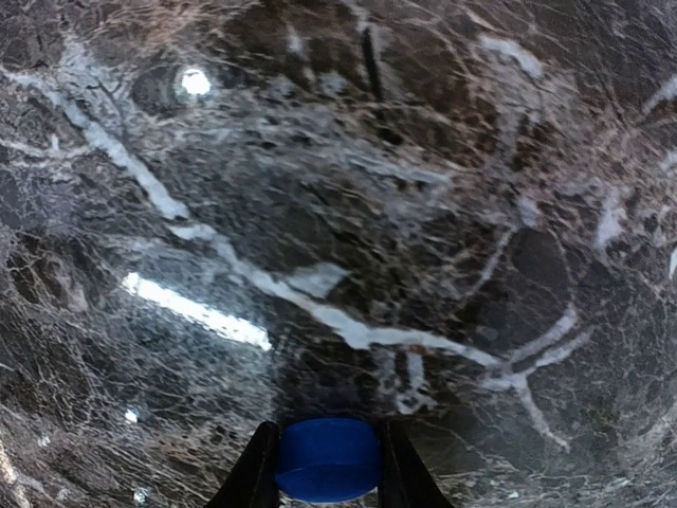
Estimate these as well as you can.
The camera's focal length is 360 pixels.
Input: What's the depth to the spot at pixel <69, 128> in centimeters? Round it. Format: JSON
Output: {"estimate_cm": 8}
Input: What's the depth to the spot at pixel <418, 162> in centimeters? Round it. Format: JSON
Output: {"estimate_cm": 7}
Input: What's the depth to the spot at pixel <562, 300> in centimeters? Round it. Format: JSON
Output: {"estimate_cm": 8}
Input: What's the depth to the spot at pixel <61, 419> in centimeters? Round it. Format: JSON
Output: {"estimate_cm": 12}
